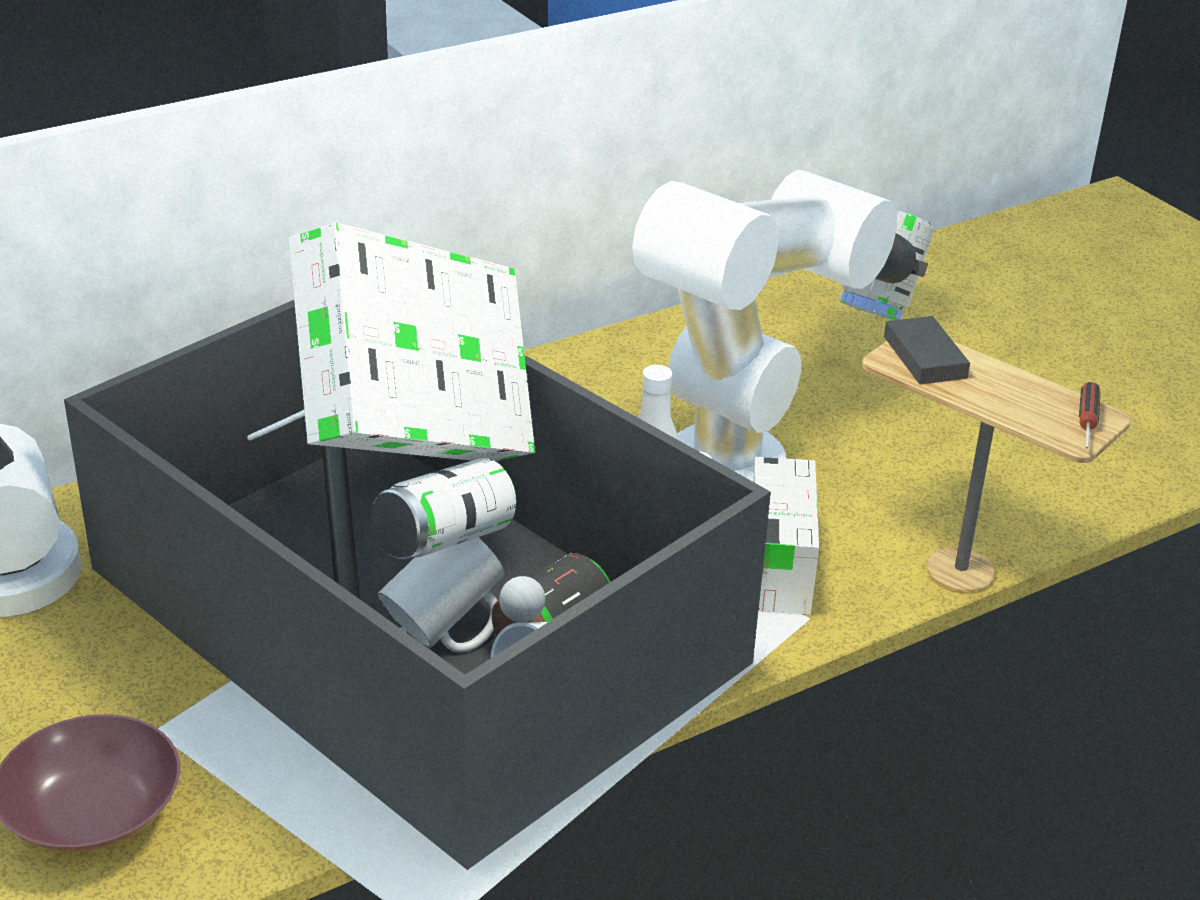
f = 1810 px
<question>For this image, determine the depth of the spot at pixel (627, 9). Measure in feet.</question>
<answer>Estimated at 11.6 feet.</answer>
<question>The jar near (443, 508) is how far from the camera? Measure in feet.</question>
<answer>I'd estimate 5.7 feet.</answer>
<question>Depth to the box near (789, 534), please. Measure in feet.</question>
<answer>Its depth is about 6.2 feet.</answer>
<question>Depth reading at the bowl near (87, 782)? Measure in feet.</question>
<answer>Estimated at 5.6 feet.</answer>
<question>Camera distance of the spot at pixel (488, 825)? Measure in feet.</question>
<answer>5.3 feet.</answer>
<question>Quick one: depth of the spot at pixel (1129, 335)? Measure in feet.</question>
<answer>Around 8.0 feet.</answer>
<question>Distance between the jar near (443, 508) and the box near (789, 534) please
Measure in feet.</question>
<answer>They're about 1.3 feet apart.</answer>
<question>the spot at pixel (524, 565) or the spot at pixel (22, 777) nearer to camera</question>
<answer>The closer one is the spot at pixel (22, 777).</answer>
